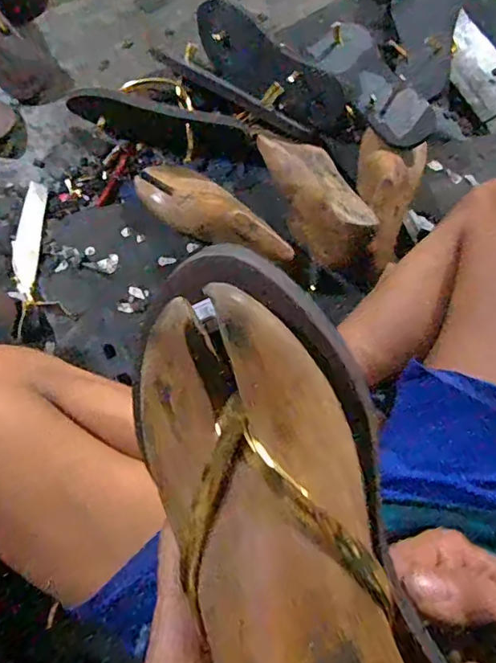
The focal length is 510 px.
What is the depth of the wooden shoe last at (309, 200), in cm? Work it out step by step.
Endpoints: (259, 133), (357, 258)
True span ≈ 18.5 cm
Span in the image = √((357 - 259)² + (258 - 133)²) = 159 px
Depth = focal length · true span / span in the image = 510 · 18.5 / 159 = 59.3 cm
